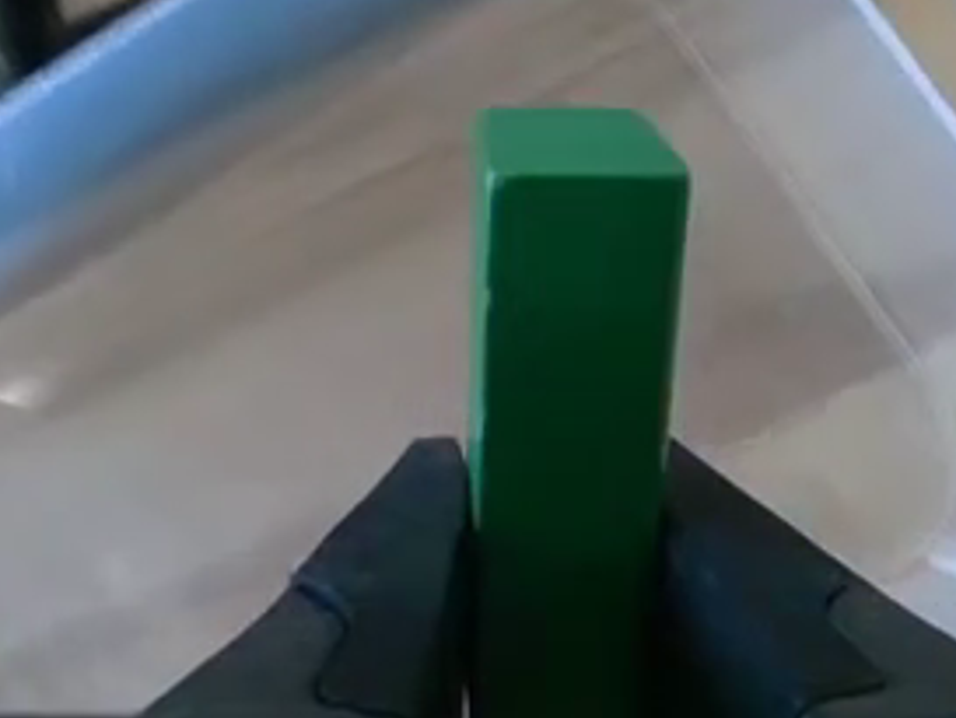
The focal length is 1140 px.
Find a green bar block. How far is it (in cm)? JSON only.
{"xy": [586, 183], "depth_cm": 7.7}
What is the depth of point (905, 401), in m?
0.19
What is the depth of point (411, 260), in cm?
20.4
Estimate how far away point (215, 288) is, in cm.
20.7
